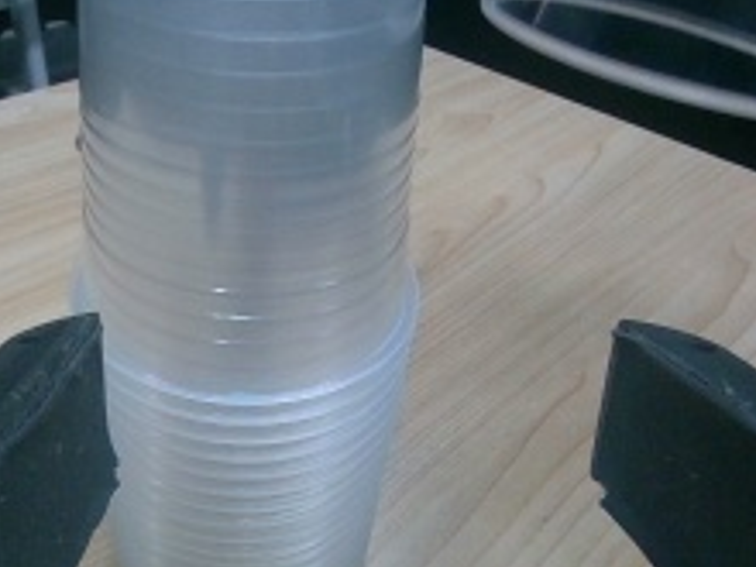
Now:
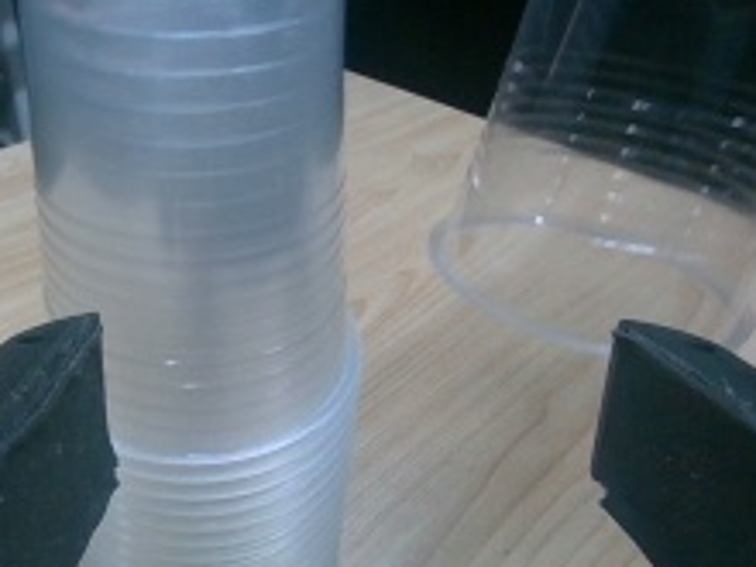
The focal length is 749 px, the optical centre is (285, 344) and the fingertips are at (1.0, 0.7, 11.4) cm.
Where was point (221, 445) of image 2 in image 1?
[267, 385]
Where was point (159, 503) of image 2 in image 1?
[196, 446]
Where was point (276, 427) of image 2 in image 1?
[327, 370]
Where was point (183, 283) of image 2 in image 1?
[235, 219]
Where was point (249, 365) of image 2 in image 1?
[302, 299]
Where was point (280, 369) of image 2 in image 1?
[334, 306]
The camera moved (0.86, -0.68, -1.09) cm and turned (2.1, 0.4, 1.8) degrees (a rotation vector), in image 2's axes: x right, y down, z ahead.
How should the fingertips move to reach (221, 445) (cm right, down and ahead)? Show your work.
Same point in image 1: (267, 385)
Lens distortion: small
With the camera's turn undone = (267, 385) rotated by (-2.1, -0.4, -1.8) degrees = (263, 413)
Shift in x = 263 - 221 = 42 px
Pixels from centre = 263 - 285 = -22 px
Depth = (focal length × move right - pixels from centre × move ahead) / shift = (749 × 0.86 - (-22) × (-1.09)) / 42 = (644.14 - 23.98) / 42 = 620.16 / 42 = 14.8 cm
Right of the camera = (x - centre x) × depth / focal length = (221 - 285) × 14.8 / 749 = -1.3 cm
Down from the camera = (y - centre y) × depth / focal length = (445 - 344) × 14.8 / 749 = 2.0 cm
From the fingertips = (right, down, depth) - fingertips = (-1.3, 2.0, 14.8) - (1.0, 0.7, 11.4) = (-2.3, 1.3, 3.4) cm
Would closing now pinch that exact spot? no
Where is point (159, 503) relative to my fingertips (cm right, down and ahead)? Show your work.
Same point in image 1: (196, 446)
Lens distortion: small
With the camera's turn undone = (196, 446) rotated by (-2.1, -0.4, -1.8) degrees = (194, 477)
Shift in x = 194 - 159 = 35 px
Pixels from centre = 194 - 285 = -91 px
Depth = (focal length × move right - pixels from centre × move ahead) / shift = (749 × 0.86 - (-91) × (-1.09)) / 35 = (644.14 - 99.19) / 35 = 544.95 / 35 = 15.6 cm
Right of the camera = (x - centre x) × depth / focal length = (159 - 285) × 15.6 / 749 = -2.6 cm
Down from the camera = (y - centre y) × depth / focal length = (503 - 344) × 15.6 / 749 = 3.3 cm
From the fingertips = (right, down, depth) - fingertips = (-2.6, 3.3, 15.6) - (1.0, 0.7, 11.4) = (-3.6, 2.6, 4.2) cm
Would closing now pinch that exact spot? no
